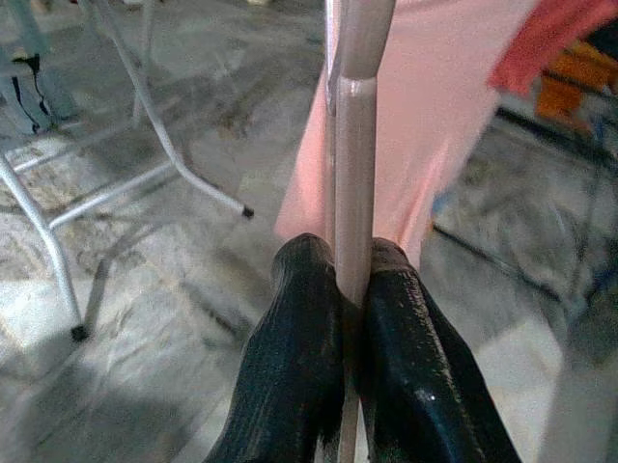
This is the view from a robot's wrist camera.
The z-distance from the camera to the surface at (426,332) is 60 millimeters.
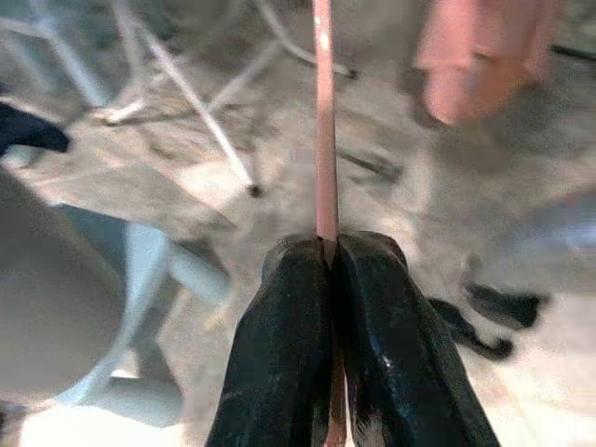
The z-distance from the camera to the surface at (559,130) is 998 millimeters.
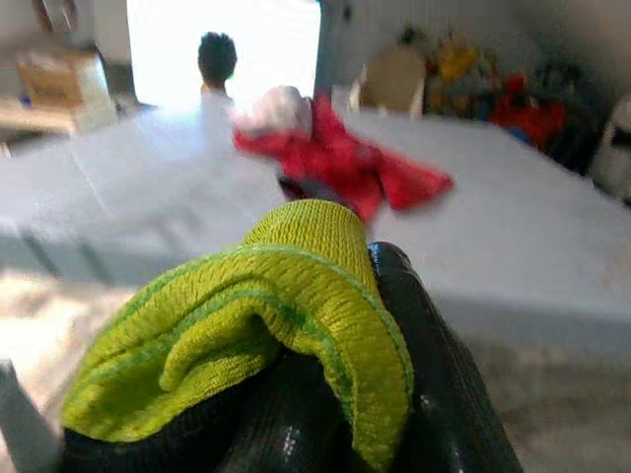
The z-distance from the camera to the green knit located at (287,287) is 54 millimeters.
